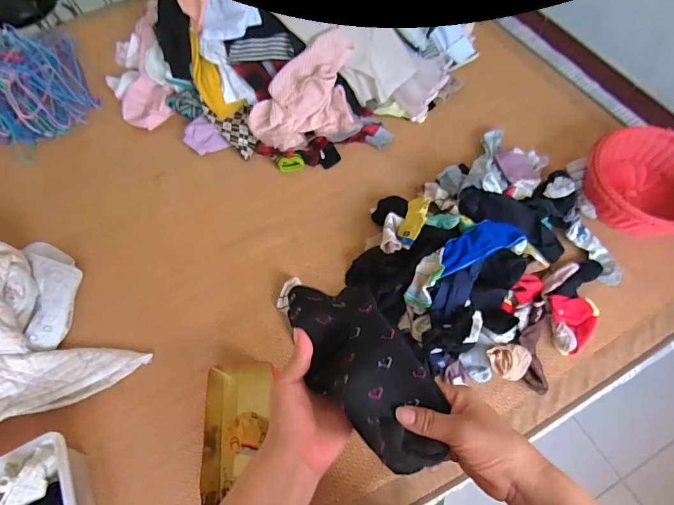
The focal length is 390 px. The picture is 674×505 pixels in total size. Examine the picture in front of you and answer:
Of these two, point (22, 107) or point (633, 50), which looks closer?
point (22, 107)

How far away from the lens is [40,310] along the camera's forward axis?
34.62 inches

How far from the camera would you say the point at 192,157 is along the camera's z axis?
1.086 meters

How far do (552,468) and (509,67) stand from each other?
116.7 cm

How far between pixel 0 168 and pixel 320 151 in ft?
3.011

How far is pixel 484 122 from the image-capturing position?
107.3cm

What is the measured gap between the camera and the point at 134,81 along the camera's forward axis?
1151mm

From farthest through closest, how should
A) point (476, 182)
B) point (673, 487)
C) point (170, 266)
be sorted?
1. point (673, 487)
2. point (170, 266)
3. point (476, 182)

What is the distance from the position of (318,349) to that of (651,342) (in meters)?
0.779

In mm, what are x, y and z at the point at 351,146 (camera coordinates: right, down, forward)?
(41, -288, 1068)

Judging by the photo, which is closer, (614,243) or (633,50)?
(614,243)

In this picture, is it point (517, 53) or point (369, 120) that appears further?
point (517, 53)

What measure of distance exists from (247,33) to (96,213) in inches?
24.07

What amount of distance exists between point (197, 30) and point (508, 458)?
1.175 metres

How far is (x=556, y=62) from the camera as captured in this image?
116.4cm

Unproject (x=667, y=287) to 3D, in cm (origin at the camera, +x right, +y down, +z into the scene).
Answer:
(72.0, 7.6, 85.6)

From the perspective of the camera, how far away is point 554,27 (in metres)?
1.744

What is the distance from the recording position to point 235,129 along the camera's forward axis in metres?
1.093

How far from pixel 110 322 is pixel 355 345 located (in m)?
0.754

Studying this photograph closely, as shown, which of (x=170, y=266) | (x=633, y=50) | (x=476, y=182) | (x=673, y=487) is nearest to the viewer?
(x=476, y=182)

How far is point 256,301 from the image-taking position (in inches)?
36.26

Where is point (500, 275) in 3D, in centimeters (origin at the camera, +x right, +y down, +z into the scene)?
(32.4, 4.6, 78.1)

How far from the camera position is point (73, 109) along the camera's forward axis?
115.0cm
